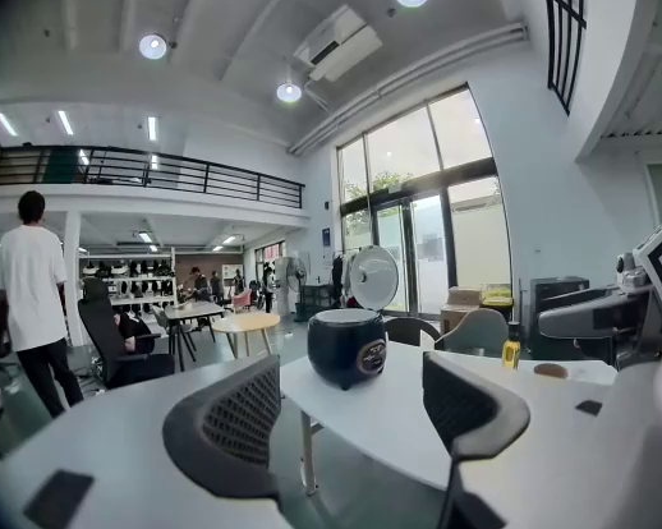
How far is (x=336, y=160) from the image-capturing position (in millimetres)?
5659

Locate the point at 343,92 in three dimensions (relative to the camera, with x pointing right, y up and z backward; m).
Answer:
(0.207, 4.978, -4.520)

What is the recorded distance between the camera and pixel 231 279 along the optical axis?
24.266ft

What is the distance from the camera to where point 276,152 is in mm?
6006

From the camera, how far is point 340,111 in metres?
4.413

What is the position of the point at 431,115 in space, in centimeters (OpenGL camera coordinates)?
(221.0, 346.1, -342.7)

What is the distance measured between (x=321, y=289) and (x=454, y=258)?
11.739 feet

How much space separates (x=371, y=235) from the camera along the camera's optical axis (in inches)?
188.94

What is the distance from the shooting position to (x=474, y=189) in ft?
9.578

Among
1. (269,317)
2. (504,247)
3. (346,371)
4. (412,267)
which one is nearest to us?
(346,371)

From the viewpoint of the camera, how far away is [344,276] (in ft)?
14.893

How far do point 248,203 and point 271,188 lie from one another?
1158 mm

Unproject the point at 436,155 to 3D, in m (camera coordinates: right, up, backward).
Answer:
(2.198, 2.361, -3.438)

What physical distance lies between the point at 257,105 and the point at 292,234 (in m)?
4.476

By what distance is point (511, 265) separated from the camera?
2404mm

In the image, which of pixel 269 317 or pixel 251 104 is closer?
pixel 269 317

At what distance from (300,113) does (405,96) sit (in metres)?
3.453

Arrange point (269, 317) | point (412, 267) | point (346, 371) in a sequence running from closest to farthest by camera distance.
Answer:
point (346, 371) < point (269, 317) < point (412, 267)

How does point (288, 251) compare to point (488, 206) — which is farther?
point (288, 251)

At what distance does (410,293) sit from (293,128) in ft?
21.655

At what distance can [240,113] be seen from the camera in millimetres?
4829

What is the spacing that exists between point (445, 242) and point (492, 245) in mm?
902

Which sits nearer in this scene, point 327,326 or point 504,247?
point 327,326
